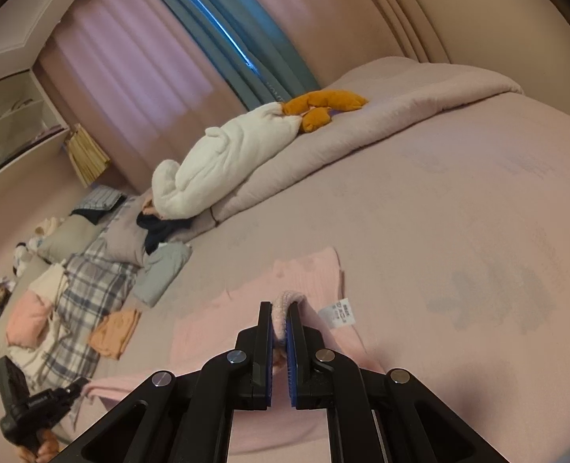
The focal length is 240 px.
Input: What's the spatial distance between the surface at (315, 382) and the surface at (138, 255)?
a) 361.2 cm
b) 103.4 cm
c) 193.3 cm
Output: b
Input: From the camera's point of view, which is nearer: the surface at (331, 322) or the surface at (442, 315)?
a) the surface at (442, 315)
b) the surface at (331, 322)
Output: a
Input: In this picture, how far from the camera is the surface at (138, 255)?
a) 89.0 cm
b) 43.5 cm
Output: a
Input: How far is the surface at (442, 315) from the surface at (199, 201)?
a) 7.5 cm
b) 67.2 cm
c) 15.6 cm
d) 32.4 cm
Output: b
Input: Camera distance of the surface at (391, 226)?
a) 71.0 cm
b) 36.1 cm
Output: b
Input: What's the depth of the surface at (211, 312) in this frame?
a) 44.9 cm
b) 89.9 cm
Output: a
